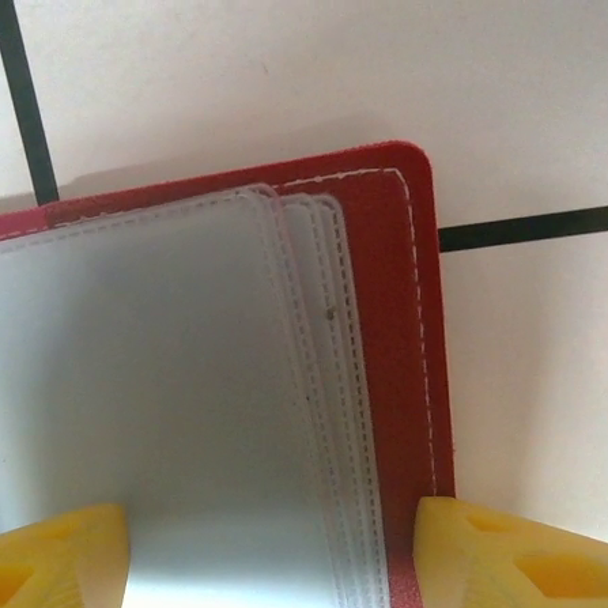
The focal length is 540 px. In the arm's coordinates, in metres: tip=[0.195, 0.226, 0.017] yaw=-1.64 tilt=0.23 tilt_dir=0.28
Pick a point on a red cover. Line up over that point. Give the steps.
Red cover: pixel (381, 184)
Going straight down, the gripper lands at: (271, 518)
Error right in the image ≈ 0.018 m
Error up in the image ≈ 0.058 m
Image right, in the arm's axes = (cos(yaw), sin(yaw)) = (cos(-1.64), sin(-1.64)) = (-0.069, -0.998)
Image up, in the arm's axes = (-sin(yaw), cos(yaw)) = (0.998, -0.069)
Move = error right × image right + error up × image up = 0.018 × (-0.069, -0.998) + 0.058 × (0.998, -0.069) = (0.057, -0.022) m
New position = tip + move = (0.195, 0.226) + (0.057, -0.022) = (0.252, 0.204) m
Distance to move = √(0.057² + (-0.022)²) = 0.061 m
Lined up already (within 0.02 m)? 0.061 ≥ 0.02, so no
